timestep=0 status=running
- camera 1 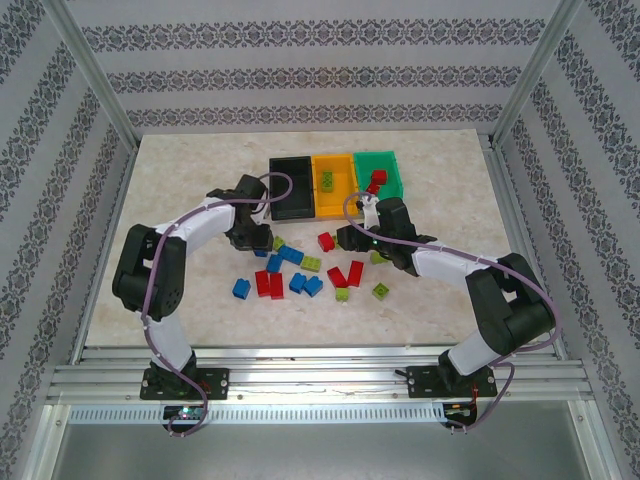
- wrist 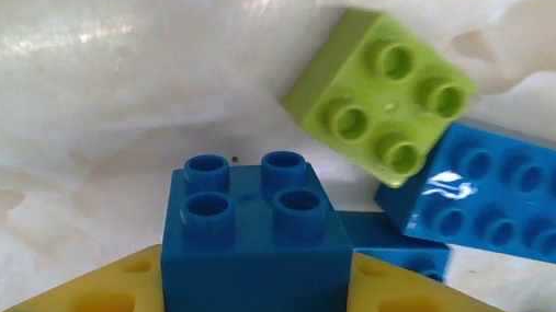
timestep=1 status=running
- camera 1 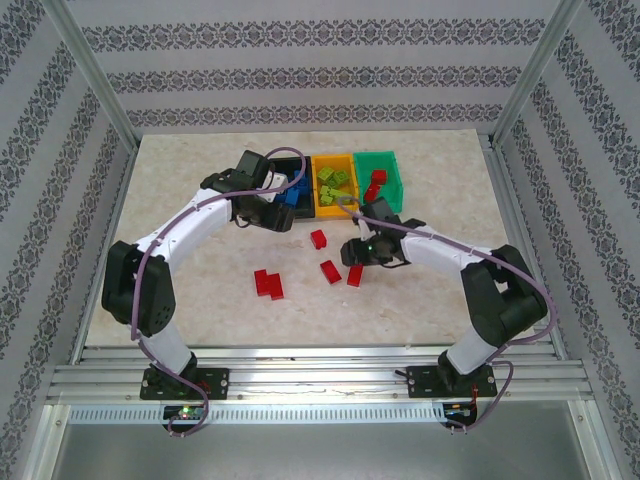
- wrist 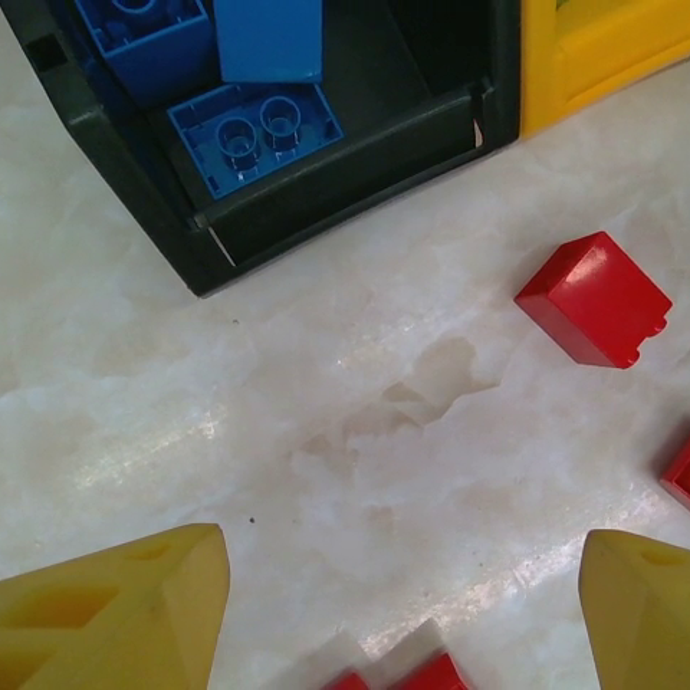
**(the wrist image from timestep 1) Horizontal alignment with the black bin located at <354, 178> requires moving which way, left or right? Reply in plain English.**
The black bin located at <354, 178>? left.

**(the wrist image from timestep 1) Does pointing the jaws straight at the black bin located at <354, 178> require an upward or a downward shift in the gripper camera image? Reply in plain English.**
Looks like up.

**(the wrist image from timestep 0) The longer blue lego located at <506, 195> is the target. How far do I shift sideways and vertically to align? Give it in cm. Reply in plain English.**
Adjust 6.6 centimeters right and 0.4 centimeters up.

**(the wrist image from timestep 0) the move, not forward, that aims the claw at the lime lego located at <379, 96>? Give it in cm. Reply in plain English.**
Slide 2.8 centimeters right and 3.3 centimeters up.

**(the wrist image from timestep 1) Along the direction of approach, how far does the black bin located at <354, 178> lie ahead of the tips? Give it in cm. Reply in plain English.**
11.3 centimeters in the pointing direction.

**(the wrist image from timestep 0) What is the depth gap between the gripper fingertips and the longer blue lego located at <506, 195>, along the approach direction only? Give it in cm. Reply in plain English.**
2.3 centimeters or so.

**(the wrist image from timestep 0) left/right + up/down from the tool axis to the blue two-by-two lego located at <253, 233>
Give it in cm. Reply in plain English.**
Jog 0.0 centimeters left and 2.1 centimeters up.

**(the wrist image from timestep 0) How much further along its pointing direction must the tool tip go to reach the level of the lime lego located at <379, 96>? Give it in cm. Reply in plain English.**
Approx. 2.1 centimeters.

